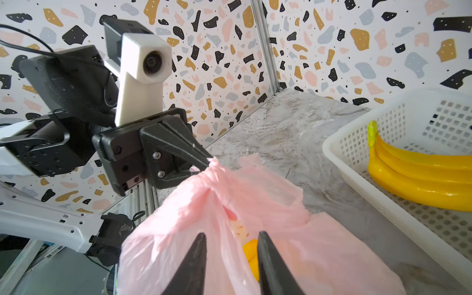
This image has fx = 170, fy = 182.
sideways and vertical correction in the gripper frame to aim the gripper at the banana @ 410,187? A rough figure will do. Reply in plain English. The in-plane displacement from the gripper axis to the banana @ 410,187 amounts to 0.31 metres to the right and 0.10 metres down.
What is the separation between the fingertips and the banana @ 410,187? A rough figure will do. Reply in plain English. The banana @ 410,187 sits 0.36 metres from the gripper's fingertips.
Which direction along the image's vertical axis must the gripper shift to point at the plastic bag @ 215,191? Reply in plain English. In my own camera frame, to point at the plastic bag @ 215,191 I have to go up.
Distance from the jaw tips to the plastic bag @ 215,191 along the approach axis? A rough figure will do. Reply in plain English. Counting only the direction the gripper points, the plastic bag @ 215,191 is ahead of the jaw tips by 0.02 metres.
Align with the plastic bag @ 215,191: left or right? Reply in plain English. To line up with the plastic bag @ 215,191, the gripper must shift left.
